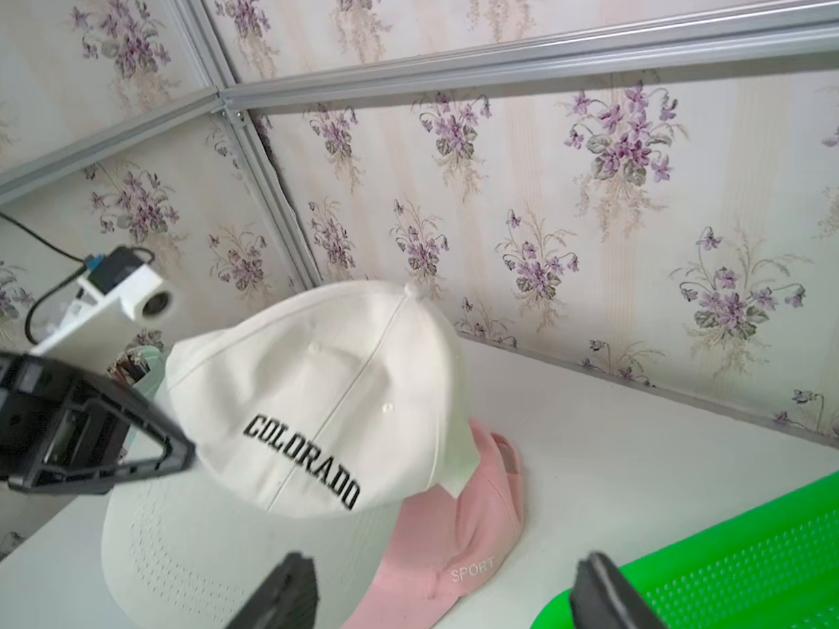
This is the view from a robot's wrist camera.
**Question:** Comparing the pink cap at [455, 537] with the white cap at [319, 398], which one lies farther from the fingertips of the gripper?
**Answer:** The pink cap

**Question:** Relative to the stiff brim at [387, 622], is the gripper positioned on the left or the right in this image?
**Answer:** Right

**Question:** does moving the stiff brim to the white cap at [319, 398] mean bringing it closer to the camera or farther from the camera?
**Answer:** Closer

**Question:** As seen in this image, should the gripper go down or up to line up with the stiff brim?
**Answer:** Down

